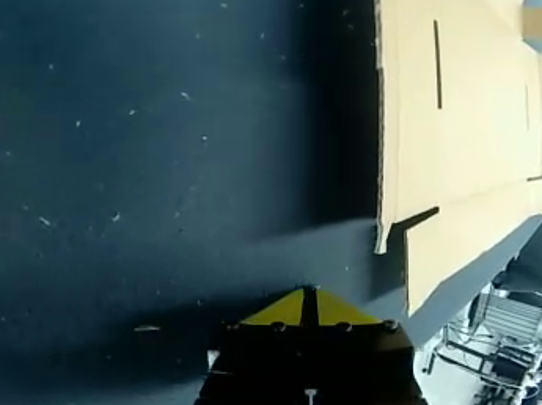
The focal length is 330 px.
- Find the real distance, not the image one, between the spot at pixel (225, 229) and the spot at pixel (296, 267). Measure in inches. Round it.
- Just about 1 inch.
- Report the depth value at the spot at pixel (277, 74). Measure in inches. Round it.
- About 3 inches.
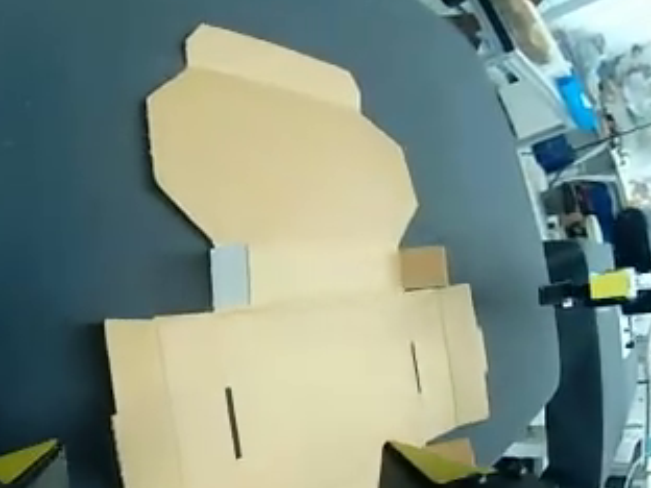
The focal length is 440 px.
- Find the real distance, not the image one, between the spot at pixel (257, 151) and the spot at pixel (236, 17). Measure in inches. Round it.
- Just about 6 inches.
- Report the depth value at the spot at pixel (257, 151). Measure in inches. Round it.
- About 12 inches.
